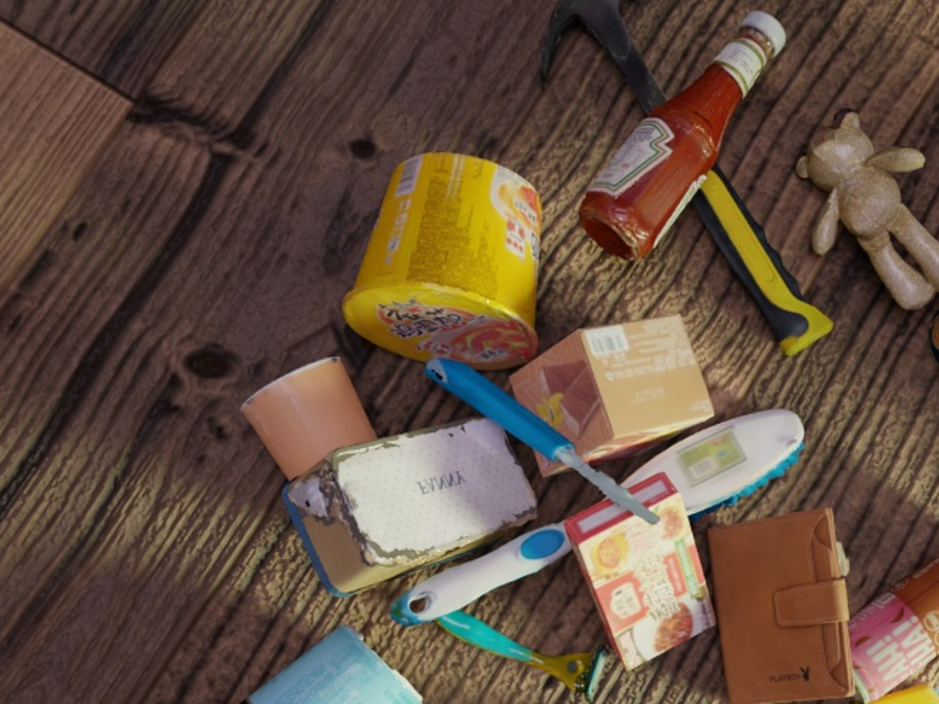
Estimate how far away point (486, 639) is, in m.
0.915
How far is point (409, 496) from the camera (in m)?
0.846
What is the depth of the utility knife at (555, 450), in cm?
86.9
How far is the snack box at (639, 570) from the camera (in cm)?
88.7
